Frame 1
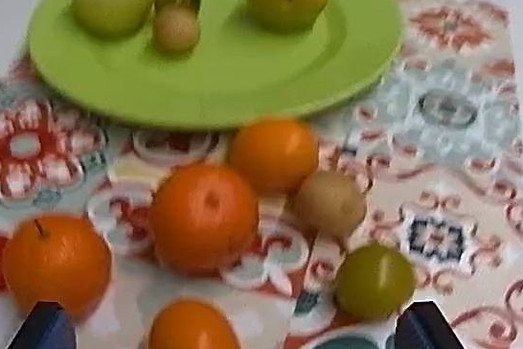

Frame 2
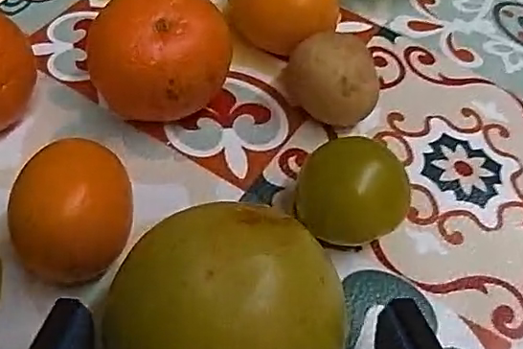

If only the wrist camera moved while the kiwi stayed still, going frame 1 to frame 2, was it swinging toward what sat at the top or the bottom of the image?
the bottom

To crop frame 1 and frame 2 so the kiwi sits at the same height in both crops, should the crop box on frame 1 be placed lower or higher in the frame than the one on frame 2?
lower

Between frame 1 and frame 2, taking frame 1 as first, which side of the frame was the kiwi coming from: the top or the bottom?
the bottom

